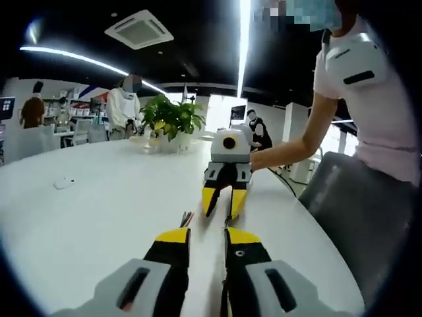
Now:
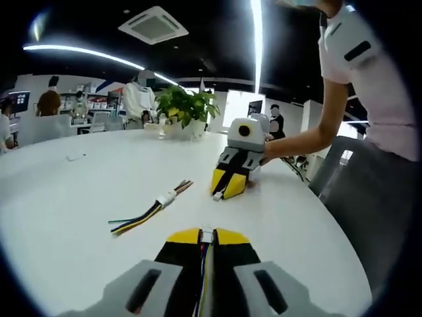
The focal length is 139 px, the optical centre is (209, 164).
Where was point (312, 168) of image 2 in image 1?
[297, 169]
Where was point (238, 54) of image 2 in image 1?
[221, 59]
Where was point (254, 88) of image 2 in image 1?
[237, 92]
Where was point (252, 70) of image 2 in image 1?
[235, 75]
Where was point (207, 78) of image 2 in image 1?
[189, 84]
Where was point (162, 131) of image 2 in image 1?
[148, 143]
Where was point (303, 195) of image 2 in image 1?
[295, 211]
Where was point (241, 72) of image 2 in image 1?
[223, 77]
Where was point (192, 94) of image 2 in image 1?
[178, 104]
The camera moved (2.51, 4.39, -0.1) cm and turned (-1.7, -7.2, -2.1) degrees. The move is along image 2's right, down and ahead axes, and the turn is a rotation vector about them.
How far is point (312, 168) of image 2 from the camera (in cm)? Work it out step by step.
Same point in image 1: (297, 169)
Lens distortion: too large to triangulate
Depth by eye ≈ 309.5 cm
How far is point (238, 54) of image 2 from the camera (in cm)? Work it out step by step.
Same point in image 1: (221, 59)
Lens distortion: too large to triangulate
Depth by eye ≈ 274.2 cm
